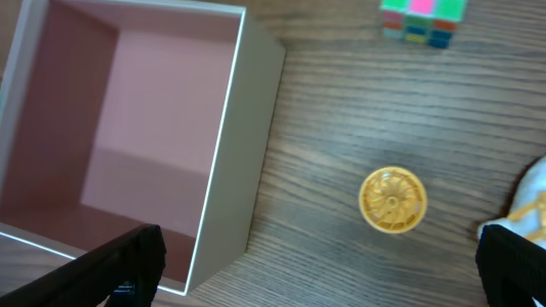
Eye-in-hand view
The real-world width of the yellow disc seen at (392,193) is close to 5cm.
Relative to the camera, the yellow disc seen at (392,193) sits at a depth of 25cm.
